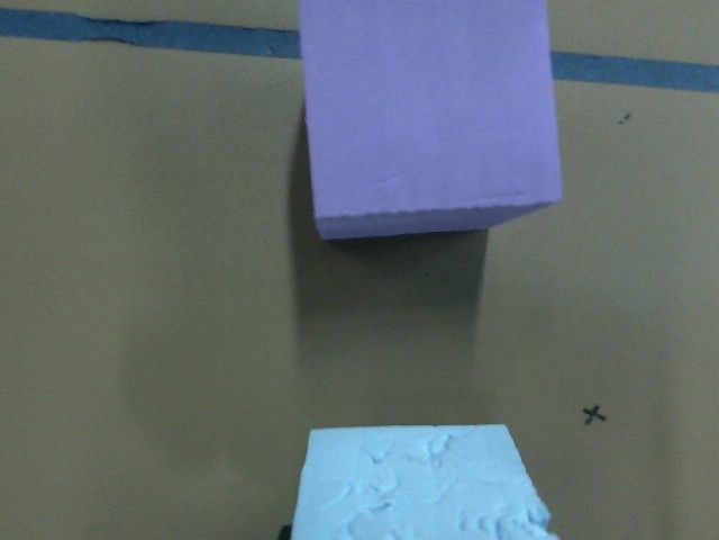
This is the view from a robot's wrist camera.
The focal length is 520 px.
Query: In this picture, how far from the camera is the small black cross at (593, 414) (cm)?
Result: The depth is 18.9 centimetres.
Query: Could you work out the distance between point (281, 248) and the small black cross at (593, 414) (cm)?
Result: Estimated: 12.8 centimetres.
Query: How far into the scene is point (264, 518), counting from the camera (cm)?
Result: Close to 18.1 centimetres.
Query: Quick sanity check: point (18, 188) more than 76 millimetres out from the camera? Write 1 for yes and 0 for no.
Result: 1
